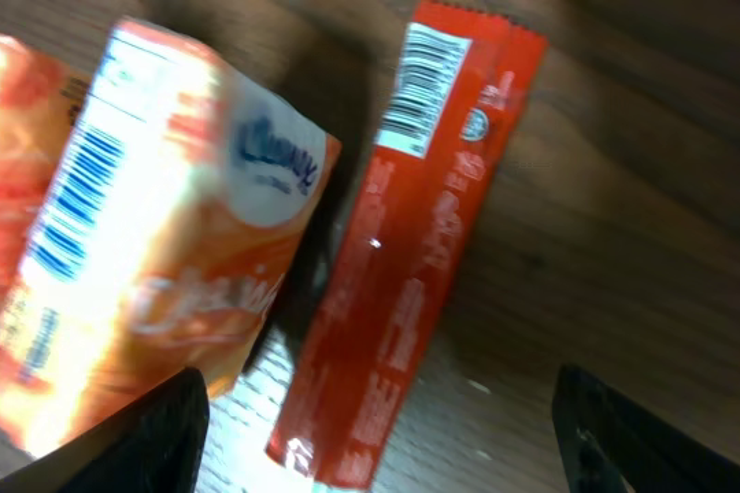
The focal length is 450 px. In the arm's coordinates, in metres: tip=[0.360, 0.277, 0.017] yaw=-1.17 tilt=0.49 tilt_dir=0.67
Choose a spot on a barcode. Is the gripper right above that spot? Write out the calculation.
Barcode: at (433, 54)
Where the gripper would land: (379, 389)
Gap right in the picture: about 0.013 m
Gap up in the picture: about 0.081 m
Picture right, in the arm's axes = (cos(yaw), sin(yaw)) = (cos(-1.17), sin(-1.17)) = (0.390, -0.921)
Picture up, in the arm's axes = (-sin(yaw), cos(yaw)) = (0.921, 0.390)
Move = gap right * picture right + gap up * picture up = 0.013 * (0.390, -0.921) + 0.081 * (0.921, 0.390) = (0.080, 0.020) m
Target = tip + move = (0.360, 0.277) + (0.080, 0.020) = (0.440, 0.297) m
Length of the move = sqrt(0.080^2 + 0.020^2) = 0.082 m
Lined up (within 0.02 m)? 0.082 >= 0.02, so no
